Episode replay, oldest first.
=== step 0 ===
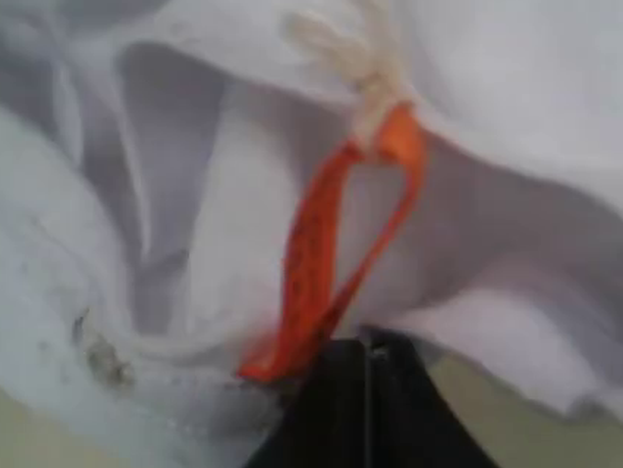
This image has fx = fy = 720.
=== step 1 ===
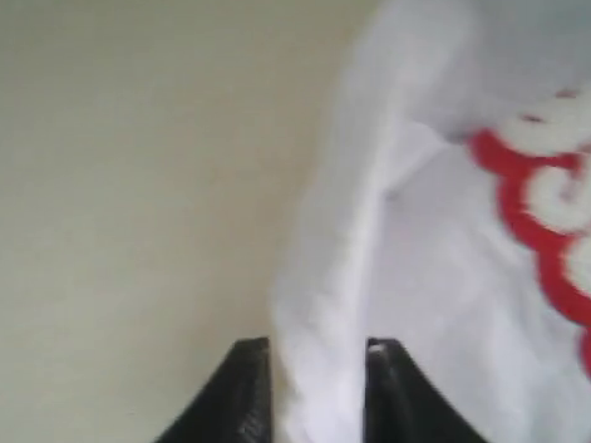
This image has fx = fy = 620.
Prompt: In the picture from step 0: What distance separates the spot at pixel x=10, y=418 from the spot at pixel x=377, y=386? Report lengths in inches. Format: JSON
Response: {"answer_in": 9.0}

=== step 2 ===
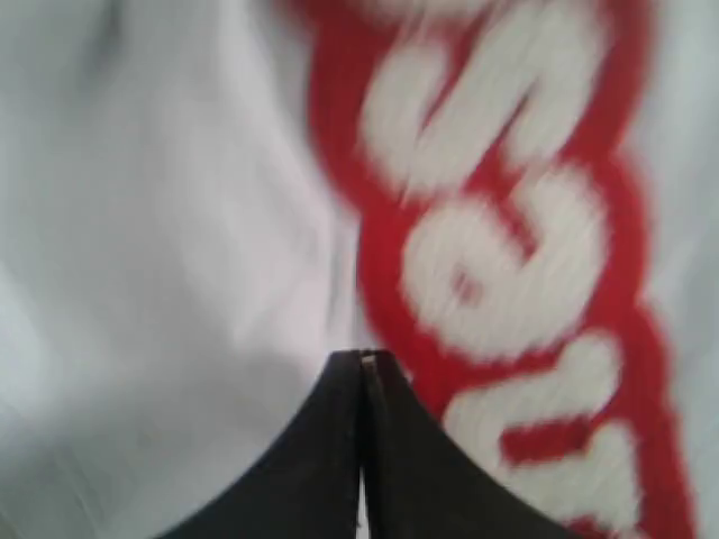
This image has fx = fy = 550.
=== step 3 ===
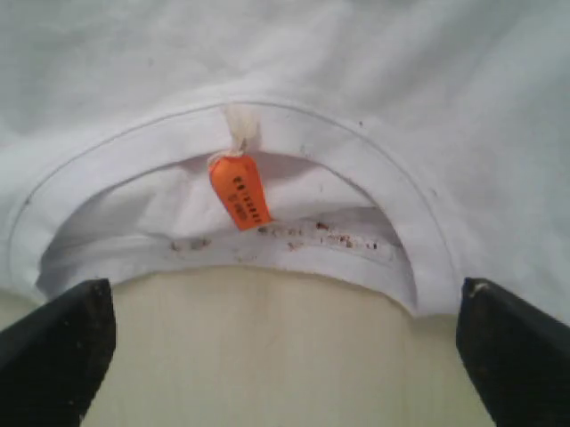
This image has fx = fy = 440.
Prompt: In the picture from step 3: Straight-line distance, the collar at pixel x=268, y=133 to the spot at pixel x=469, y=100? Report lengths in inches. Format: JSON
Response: {"answer_in": 3.4}

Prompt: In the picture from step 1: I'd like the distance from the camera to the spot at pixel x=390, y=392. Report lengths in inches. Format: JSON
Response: {"answer_in": 3.7}

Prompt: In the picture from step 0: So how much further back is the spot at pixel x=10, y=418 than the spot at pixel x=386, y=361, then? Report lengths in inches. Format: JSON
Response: {"answer_in": 7.2}

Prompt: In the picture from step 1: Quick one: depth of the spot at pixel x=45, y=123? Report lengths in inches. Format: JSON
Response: {"answer_in": 14.9}

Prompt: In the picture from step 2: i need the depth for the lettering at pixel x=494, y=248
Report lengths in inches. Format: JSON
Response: {"answer_in": 5.5}

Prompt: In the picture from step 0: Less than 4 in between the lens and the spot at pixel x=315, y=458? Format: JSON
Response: {"answer": true}

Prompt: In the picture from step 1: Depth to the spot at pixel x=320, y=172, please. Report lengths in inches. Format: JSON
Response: {"answer_in": 12.1}

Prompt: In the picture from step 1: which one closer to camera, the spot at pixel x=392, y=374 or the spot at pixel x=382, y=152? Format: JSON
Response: {"answer": "spot at pixel x=392, y=374"}

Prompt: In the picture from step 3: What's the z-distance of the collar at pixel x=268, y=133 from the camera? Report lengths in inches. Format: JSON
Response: {"answer_in": 7.6}

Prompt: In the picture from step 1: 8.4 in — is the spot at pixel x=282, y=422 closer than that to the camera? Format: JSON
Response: {"answer": false}

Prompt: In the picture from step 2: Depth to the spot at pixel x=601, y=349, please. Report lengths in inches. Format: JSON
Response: {"answer_in": 5.5}

